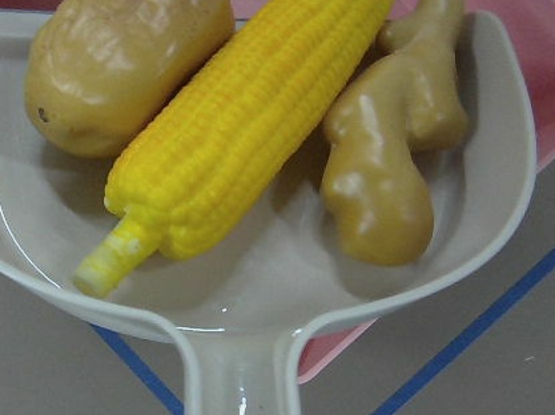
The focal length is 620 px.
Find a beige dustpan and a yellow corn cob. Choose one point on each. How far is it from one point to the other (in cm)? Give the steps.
Beige dustpan: at (19, 194), depth ≈ 22.7 cm
Yellow corn cob: at (258, 115), depth ≈ 20.7 cm
Difference in the image plane ≈ 8.9 cm
Depth difference = 22.7 - 20.7 = 2.0 cm
Straight-line distance = √(difference in the image plane² + depth difference²) = √(8.9² + 2.0²) = 9.1 cm
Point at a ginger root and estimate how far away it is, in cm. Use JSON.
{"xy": [390, 140], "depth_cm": 21.7}
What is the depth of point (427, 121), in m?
0.223
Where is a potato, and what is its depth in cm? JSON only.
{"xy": [127, 45], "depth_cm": 20.4}
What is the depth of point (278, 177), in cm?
23.4
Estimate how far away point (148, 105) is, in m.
0.210
